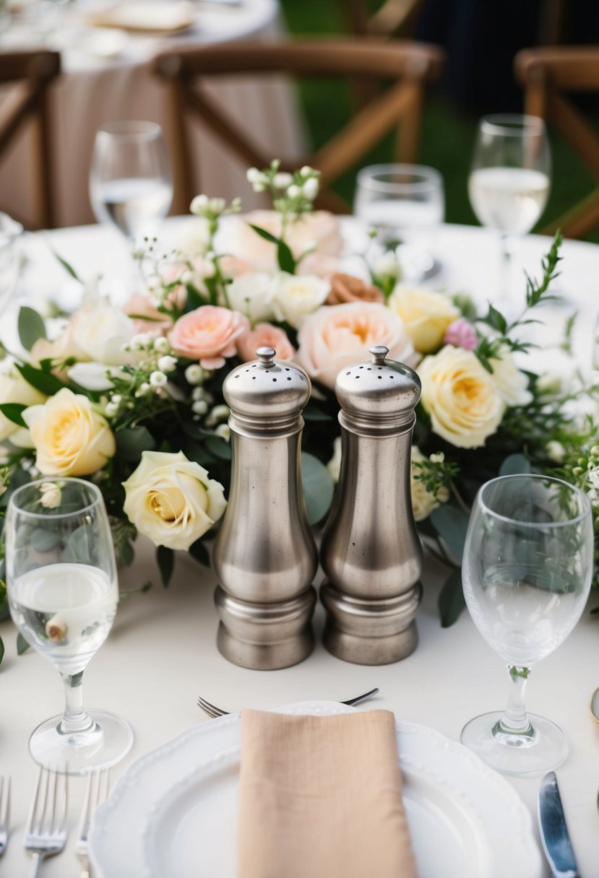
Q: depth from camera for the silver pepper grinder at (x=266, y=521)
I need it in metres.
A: Around 1.022 metres
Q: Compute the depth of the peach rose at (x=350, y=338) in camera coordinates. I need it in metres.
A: Around 1.132 metres
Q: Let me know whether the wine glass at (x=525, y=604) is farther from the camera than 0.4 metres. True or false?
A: True
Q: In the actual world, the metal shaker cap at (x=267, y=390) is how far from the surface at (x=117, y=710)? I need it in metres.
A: Around 0.239 metres
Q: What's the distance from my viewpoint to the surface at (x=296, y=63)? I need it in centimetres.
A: Around 223.5 centimetres
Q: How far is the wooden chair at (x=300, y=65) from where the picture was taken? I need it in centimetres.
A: Around 223.6 centimetres
